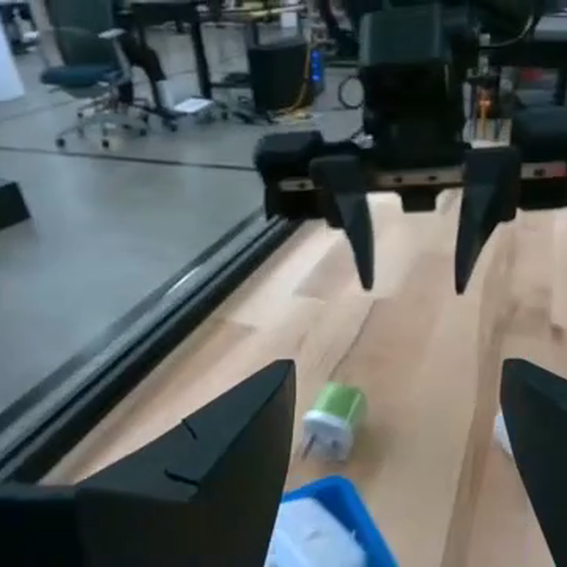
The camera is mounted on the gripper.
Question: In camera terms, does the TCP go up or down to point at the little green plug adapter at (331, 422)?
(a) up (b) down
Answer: (b) down

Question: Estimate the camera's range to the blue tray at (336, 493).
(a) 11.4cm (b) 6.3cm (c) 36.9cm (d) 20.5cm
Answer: (d) 20.5cm

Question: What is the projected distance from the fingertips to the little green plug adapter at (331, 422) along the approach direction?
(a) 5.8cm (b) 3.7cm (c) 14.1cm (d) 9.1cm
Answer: (c) 14.1cm

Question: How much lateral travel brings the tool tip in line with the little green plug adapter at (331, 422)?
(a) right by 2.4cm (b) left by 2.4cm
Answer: (b) left by 2.4cm

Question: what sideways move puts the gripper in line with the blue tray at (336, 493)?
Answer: left by 1.8cm

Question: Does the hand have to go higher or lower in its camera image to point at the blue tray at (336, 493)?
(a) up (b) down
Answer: (b) down

